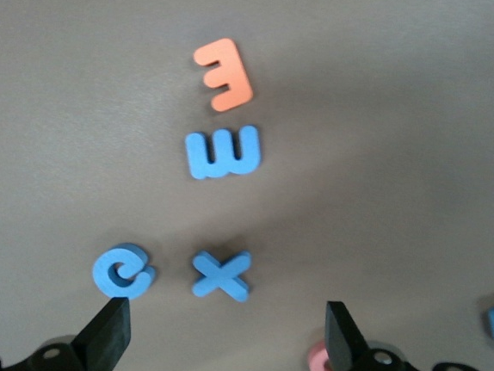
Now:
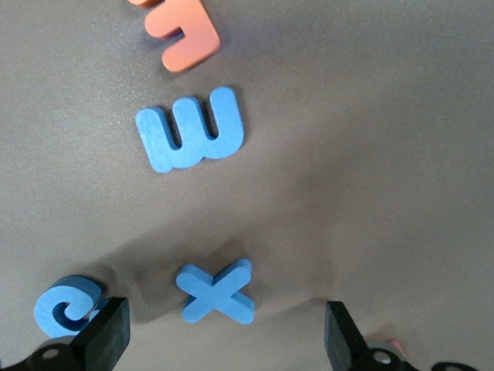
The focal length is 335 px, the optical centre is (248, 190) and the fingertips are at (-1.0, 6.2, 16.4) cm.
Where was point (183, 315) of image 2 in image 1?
[194, 289]
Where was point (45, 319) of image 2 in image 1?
[101, 275]
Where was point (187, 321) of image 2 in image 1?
[196, 294]
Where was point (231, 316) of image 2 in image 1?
[230, 294]
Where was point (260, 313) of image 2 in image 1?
[252, 294]
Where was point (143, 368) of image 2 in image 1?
[155, 330]
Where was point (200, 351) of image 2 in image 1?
[202, 321]
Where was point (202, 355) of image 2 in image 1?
[203, 325]
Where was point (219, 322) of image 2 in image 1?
[220, 298]
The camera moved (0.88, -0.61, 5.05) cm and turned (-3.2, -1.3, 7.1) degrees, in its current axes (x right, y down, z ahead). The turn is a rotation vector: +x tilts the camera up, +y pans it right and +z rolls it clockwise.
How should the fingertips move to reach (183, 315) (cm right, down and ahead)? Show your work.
Match in image 1: (194, 289)
Lens distortion: small
Without the rotation = (194, 289) rotated by (3.2, 1.3, -7.1) degrees = (214, 274)
Disparity in y = 274 - 315 = -41 px
Pixels from centre = 274 - 190 = 84 px
Depth = (focal length * move down - pixels from centre * move ahead) / disparity = (335 * (-0.61) - 84 * 5.05) / (-41) = (-204.35 - 424.2) / (-41) = -628.55 / (-41) = 15.3 cm
Right of the camera = (x - centre x) * depth / focal length = (183 - 248) * 15.3 / 335 = -3.0 cm
Down from the camera = (y - centre y) * depth / focal length = (315 - 190) * 15.3 / 335 = 5.7 cm
Offset = (right, down, depth) - fingertips = (-3.0, 5.7, 15.3) - (-1.0, 6.2, 16.4) = (-2.0, -0.5, -1.1) cm
If I closed now, would that point be between the fingertips? yes
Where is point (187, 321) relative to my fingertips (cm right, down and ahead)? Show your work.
Match in image 1: (196, 294)
Lens distortion: small
Without the rotation = (196, 294) rotated by (3.2, 1.3, -7.1) degrees = (216, 279)
Disparity in y = 279 - 321 = -42 px
Pixels from centre = 279 - 190 = 89 px
Depth = (focal length * move down - pixels from centre * move ahead) / disparity = (335 * (-0.61) - 89 * 5.05) / (-42) = (-204.35 - 449.45) / (-42) = -653.8 / (-42) = 15.6 cm
Right of the camera = (x - centre x) * depth / focal length = (187 - 248) * 15.6 / 335 = -2.8 cm
Down from the camera = (y - centre y) * depth / focal length = (321 - 190) * 15.6 / 335 = 6.1 cm
Offset = (right, down, depth) - fingertips = (-2.8, 6.1, 15.6) - (-1.0, 6.2, 16.4) = (-1.8, -0.1, -0.8) cm
If I closed now, would that point be between the fingertips? yes
